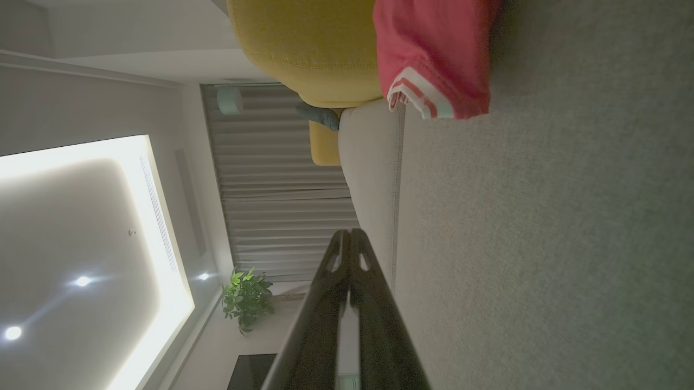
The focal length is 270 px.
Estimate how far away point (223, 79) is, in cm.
314.4
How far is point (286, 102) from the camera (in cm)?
357.2
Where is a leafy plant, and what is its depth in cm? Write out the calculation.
Location: (246, 293)
Edge pixels: (246, 274), (250, 331)
Size in pixels = √((250 − 246)² + (331 − 274)²) = 57 px
Actual size ≈ 73.3 cm
Depth = focal length × actual size / size in pixels = 270 × 73.3 / 57 = 347.2 cm
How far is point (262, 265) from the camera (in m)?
4.423
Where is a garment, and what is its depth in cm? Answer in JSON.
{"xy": [432, 31], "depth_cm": 15.9}
